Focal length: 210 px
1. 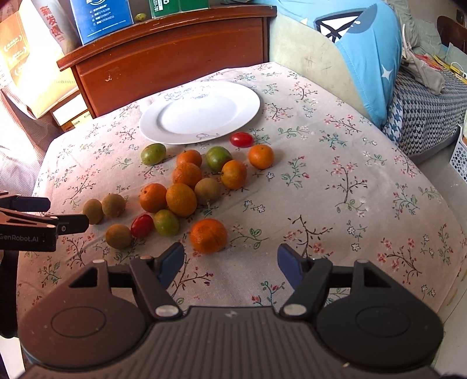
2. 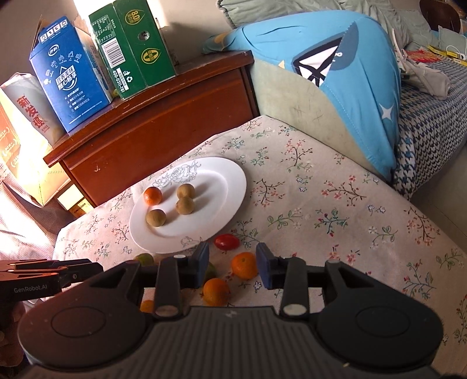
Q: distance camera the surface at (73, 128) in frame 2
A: 40.5 cm
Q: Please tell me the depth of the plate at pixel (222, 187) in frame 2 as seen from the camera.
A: 34.1 cm
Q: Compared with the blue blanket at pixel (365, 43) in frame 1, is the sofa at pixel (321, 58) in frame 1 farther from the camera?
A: yes
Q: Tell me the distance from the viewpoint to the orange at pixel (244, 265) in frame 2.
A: 21.2 cm
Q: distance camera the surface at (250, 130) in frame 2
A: 44.1 cm
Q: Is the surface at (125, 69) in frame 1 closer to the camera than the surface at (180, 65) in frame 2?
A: yes
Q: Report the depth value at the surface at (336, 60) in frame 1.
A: 29.3 cm
